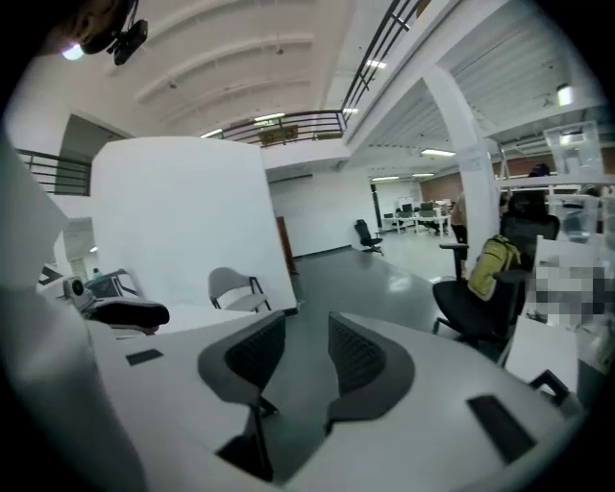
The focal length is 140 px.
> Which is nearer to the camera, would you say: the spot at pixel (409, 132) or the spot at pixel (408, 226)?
the spot at pixel (409, 132)
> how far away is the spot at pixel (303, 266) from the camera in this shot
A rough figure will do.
3.7 metres
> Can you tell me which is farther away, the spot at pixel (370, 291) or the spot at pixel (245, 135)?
the spot at pixel (245, 135)
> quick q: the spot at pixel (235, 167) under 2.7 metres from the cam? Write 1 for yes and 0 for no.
1
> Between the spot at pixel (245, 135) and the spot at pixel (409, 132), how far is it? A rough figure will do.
3.8 metres
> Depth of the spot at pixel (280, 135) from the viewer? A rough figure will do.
3.2 metres
